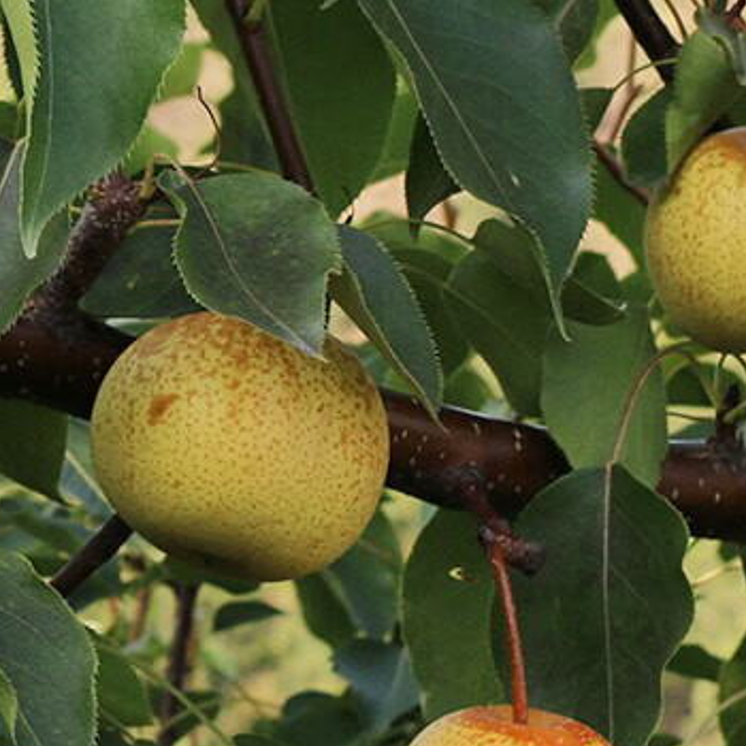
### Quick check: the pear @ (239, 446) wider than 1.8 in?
yes

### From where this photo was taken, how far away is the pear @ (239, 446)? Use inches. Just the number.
28.4

